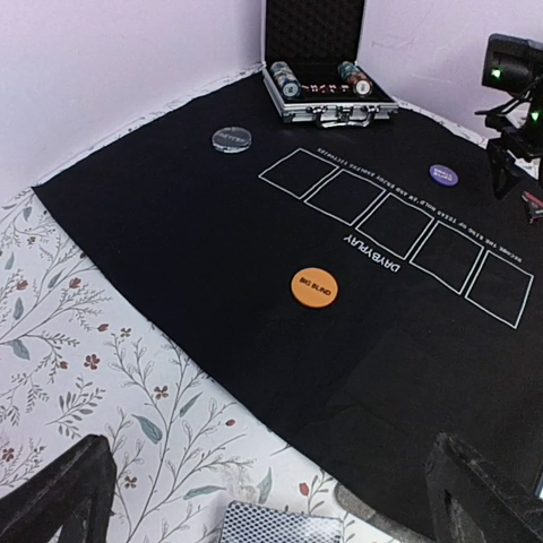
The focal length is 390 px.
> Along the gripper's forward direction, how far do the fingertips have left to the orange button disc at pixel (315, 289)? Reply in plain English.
Only counting the approach direction, the orange button disc at pixel (315, 289) is forward of the fingertip plane by 28.5 centimeters.
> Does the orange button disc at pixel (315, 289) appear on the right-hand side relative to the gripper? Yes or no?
Yes.
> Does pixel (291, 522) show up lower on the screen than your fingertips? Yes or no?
Yes.
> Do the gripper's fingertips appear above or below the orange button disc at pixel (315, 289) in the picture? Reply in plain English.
The gripper's fingertips appear below the orange button disc at pixel (315, 289) in the picture.
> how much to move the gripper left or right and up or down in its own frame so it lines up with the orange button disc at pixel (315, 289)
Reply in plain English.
The sideways and vertical offset from the gripper's axis to the orange button disc at pixel (315, 289) is 4.5 centimeters right and 10.3 centimeters down.
